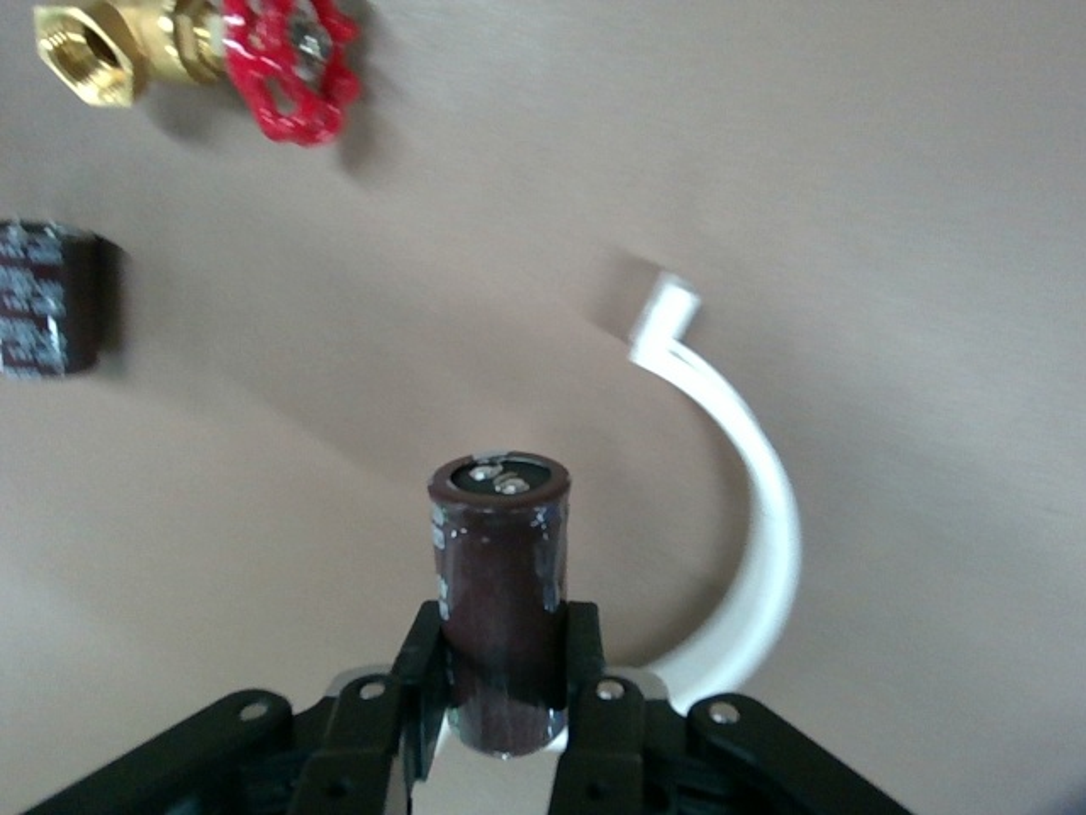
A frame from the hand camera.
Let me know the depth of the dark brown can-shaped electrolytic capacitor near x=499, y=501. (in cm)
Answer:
13.4
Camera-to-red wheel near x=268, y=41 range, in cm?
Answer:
15.7
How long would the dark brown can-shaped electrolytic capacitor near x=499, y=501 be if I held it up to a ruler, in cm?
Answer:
6.8
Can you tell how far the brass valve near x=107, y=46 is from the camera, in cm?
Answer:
17.5
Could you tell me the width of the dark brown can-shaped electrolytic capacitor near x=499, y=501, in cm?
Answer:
2.7
